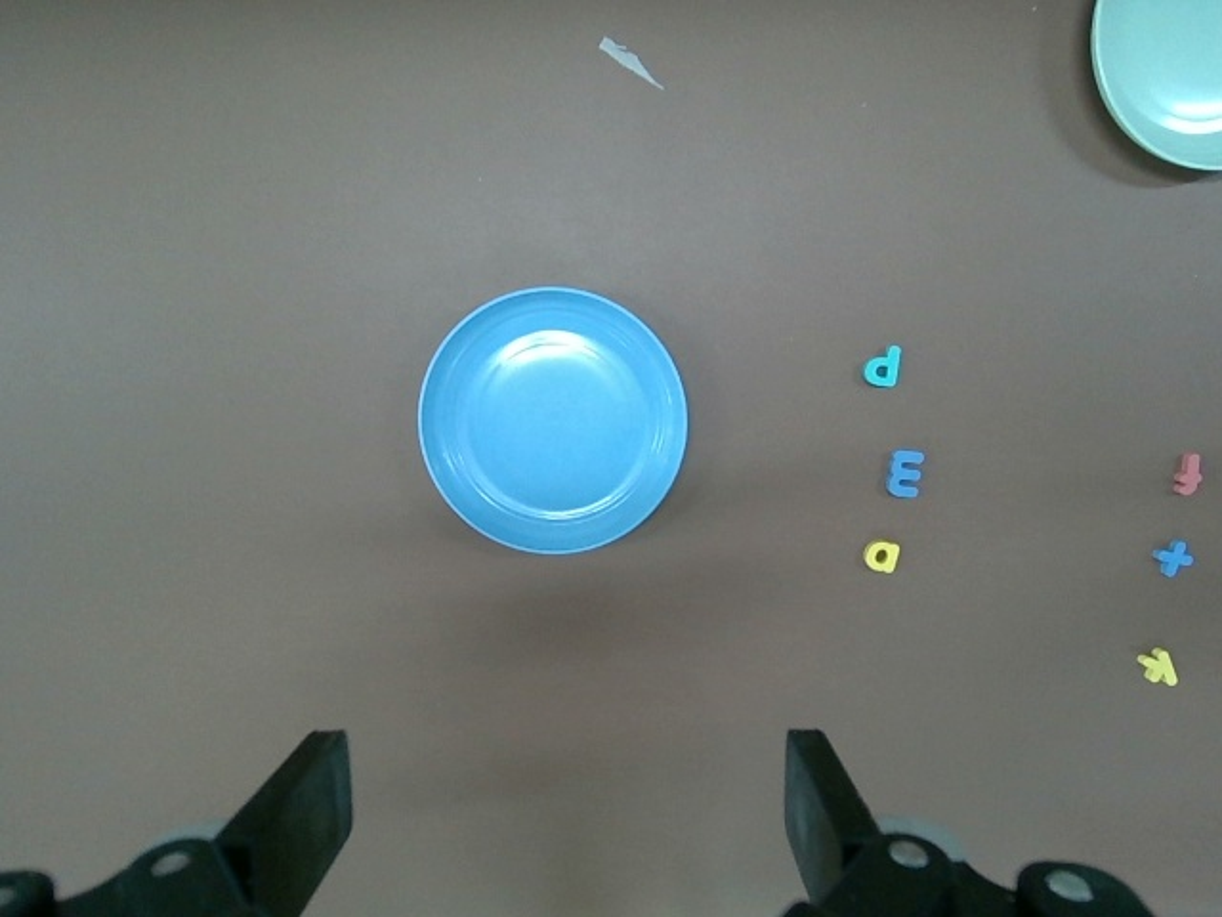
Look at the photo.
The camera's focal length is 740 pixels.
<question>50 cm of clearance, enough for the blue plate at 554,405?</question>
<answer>Yes.</answer>
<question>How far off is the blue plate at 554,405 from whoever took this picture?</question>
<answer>56.3 cm.</answer>
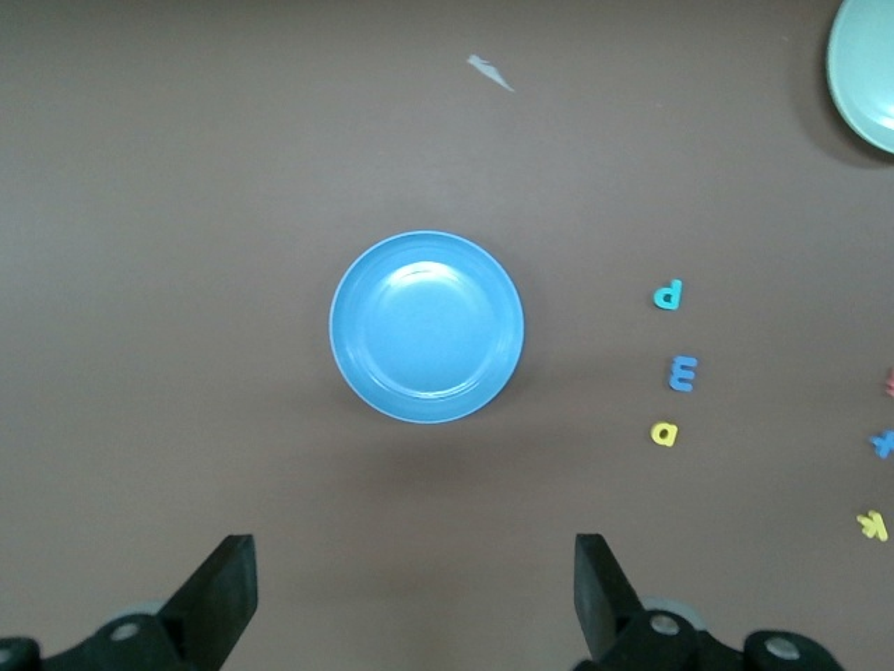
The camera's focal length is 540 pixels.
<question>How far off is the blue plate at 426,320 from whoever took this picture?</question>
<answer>57.0 cm.</answer>
